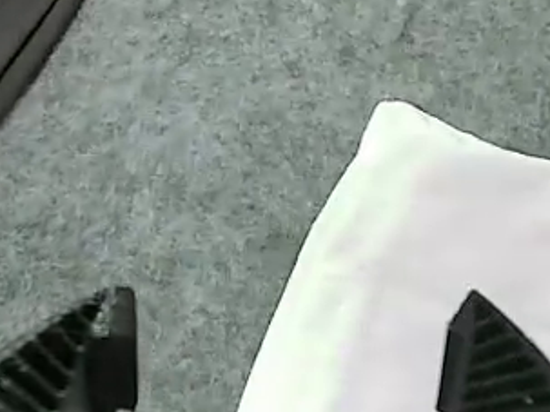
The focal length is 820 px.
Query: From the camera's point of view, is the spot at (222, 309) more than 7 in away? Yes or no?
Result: yes
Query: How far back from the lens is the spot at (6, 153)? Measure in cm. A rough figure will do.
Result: 22 cm
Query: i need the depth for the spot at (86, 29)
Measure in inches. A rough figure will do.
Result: 9 in
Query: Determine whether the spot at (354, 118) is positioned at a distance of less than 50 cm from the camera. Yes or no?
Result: yes
